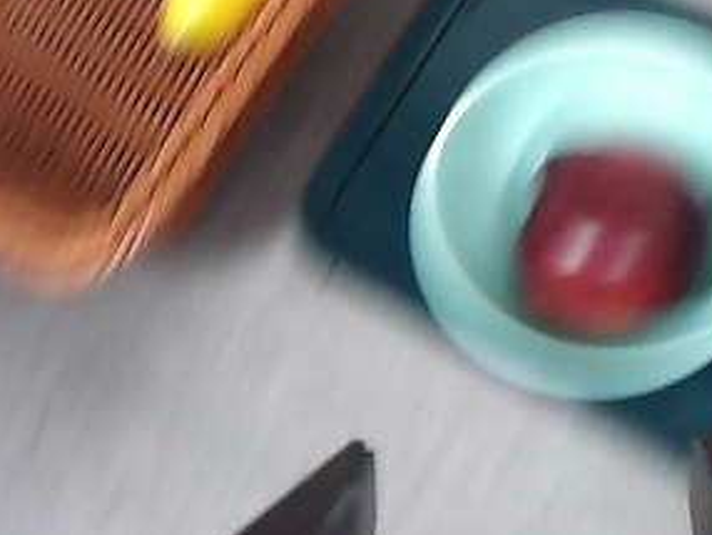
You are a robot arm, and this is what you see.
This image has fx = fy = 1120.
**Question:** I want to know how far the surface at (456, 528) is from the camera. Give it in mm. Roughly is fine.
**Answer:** 388mm.

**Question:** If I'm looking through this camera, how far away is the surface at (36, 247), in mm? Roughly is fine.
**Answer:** 401mm.

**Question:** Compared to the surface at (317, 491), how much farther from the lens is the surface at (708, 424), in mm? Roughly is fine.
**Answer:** 256mm.

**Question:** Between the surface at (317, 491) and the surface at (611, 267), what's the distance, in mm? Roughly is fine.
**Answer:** 246mm.

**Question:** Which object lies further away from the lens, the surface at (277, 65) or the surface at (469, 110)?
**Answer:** The surface at (277, 65).

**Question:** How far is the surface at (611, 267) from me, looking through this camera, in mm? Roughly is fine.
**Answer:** 342mm.

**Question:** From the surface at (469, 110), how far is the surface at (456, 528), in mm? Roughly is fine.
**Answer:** 143mm.

